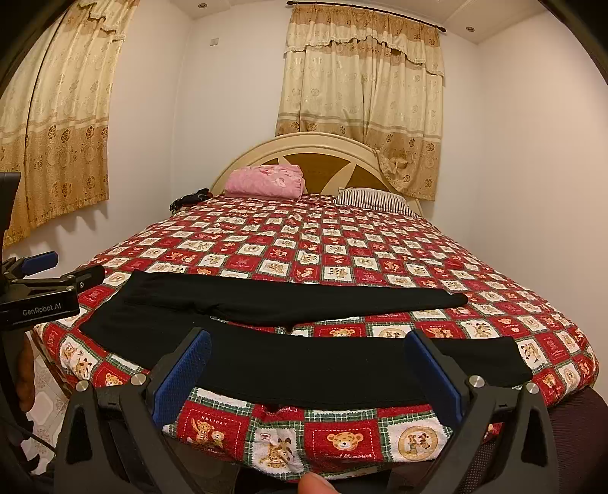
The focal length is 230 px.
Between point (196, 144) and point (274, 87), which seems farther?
point (196, 144)

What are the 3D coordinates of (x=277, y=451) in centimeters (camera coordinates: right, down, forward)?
(-3.8, 25.0, 23.1)

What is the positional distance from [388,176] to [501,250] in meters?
1.159

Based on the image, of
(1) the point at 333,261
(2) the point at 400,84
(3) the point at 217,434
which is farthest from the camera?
(2) the point at 400,84

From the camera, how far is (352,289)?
0.538 meters

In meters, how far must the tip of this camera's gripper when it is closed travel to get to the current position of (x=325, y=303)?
0.352

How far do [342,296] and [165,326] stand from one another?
370 millimetres

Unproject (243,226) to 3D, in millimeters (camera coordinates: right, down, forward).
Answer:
(-285, -161, 1029)

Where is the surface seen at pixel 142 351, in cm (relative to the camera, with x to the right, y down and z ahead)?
(-28.0, 15.3, 30.4)

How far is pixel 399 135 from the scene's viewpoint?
1.724 metres

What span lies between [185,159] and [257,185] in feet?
3.461

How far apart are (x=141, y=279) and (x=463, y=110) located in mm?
2649

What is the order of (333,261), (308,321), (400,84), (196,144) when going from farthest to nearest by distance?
(196,144) > (400,84) > (333,261) > (308,321)

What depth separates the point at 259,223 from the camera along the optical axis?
3.509ft

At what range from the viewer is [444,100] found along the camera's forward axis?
1516mm

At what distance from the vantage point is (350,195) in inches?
65.36

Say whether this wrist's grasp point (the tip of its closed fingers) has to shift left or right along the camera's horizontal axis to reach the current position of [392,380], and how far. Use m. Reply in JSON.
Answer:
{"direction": "right", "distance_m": 0.120}

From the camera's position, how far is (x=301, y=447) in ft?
0.713

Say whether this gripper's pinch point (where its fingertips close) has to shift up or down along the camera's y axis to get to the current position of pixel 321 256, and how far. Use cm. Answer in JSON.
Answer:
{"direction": "up", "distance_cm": 5.3}

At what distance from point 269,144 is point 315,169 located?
0.466 m

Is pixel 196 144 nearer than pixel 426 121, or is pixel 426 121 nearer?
pixel 426 121

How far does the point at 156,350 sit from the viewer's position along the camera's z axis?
31.5 centimetres

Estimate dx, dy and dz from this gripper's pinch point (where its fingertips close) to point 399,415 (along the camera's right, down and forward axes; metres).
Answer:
(0.119, 0.162, 0.106)

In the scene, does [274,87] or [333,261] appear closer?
[333,261]

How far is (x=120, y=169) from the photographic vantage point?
128.1 centimetres

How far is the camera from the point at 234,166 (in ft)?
6.358

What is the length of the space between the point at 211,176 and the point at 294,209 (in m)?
1.176
